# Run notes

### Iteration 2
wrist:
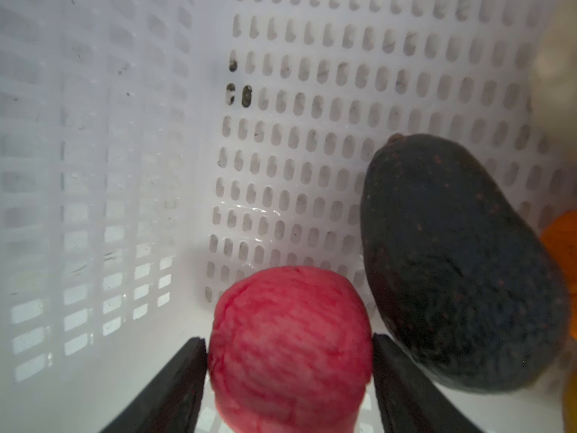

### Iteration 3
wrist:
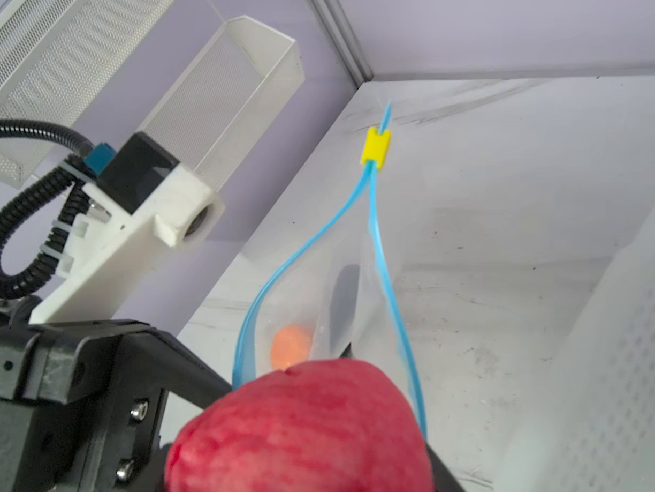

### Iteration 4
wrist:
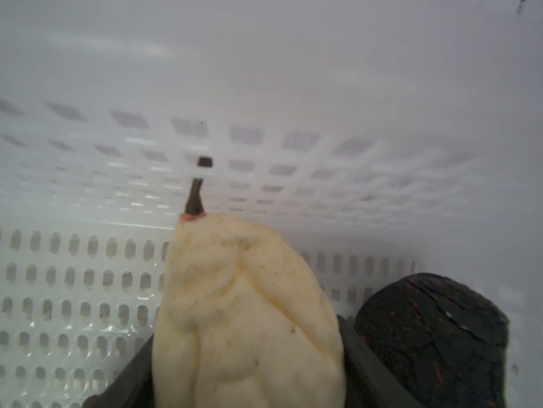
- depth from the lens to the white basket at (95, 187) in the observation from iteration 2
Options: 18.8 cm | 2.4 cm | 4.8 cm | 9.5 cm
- 9.5 cm
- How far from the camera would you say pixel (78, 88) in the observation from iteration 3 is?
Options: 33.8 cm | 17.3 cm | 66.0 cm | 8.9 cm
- 33.8 cm

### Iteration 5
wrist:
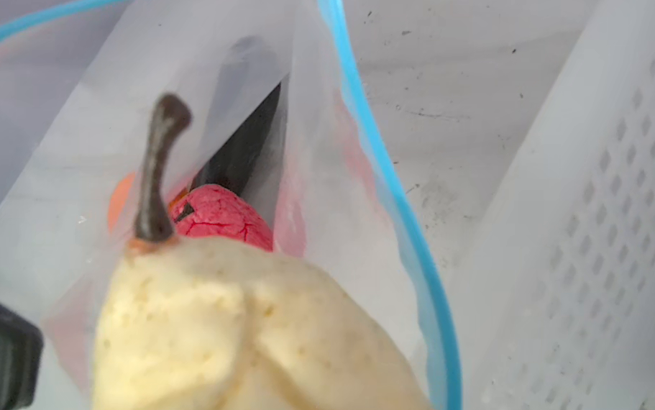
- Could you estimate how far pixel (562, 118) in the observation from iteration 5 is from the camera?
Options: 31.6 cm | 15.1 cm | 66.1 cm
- 15.1 cm
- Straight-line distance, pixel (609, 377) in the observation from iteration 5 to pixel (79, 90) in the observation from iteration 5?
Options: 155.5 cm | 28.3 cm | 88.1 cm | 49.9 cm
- 49.9 cm
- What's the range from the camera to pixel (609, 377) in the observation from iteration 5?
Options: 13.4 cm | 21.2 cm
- 21.2 cm
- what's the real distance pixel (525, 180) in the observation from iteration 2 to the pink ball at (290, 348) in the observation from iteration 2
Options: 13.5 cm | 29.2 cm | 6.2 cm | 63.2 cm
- 13.5 cm
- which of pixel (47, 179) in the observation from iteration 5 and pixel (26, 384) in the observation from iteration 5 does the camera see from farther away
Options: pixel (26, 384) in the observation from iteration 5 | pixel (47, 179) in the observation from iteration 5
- pixel (47, 179) in the observation from iteration 5
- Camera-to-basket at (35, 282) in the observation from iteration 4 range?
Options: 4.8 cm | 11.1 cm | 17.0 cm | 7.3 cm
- 11.1 cm
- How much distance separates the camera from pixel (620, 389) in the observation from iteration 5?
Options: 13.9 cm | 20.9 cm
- 20.9 cm
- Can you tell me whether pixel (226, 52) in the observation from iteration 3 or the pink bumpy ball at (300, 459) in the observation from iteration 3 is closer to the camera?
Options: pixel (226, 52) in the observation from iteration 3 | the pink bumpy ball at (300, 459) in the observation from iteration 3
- the pink bumpy ball at (300, 459) in the observation from iteration 3
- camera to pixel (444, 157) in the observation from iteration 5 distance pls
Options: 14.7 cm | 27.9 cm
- 27.9 cm
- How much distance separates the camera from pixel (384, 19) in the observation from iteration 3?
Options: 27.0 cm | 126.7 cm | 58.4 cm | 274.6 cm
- 58.4 cm
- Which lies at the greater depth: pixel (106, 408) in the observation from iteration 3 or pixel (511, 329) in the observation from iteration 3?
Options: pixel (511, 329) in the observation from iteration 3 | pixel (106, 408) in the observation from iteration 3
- pixel (511, 329) in the observation from iteration 3
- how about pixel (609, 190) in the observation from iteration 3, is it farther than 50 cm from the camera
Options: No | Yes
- No
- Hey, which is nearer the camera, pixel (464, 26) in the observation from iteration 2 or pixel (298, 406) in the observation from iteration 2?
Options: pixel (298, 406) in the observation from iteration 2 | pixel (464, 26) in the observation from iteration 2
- pixel (298, 406) in the observation from iteration 2
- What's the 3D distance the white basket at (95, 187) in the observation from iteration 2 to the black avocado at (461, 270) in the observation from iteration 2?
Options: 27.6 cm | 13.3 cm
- 13.3 cm
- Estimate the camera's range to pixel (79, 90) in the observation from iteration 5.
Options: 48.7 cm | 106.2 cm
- 48.7 cm
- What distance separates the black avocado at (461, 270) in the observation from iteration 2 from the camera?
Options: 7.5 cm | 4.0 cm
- 7.5 cm
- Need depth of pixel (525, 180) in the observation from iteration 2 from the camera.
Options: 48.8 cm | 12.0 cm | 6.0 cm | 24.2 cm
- 12.0 cm
